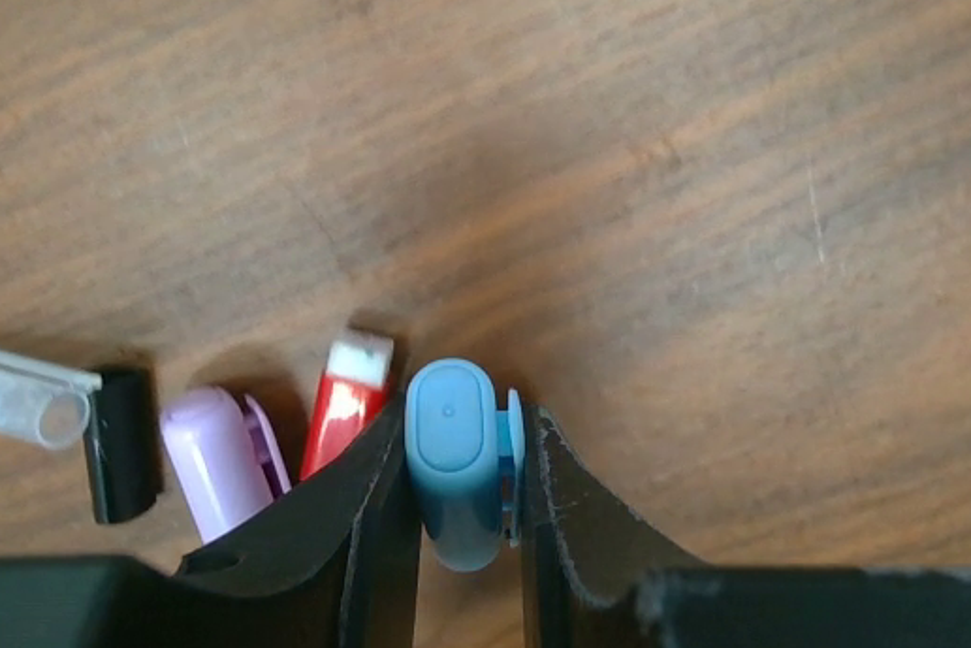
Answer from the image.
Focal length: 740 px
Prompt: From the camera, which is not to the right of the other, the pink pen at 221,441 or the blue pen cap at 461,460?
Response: the pink pen

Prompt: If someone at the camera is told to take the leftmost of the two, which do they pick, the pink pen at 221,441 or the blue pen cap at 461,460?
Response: the pink pen

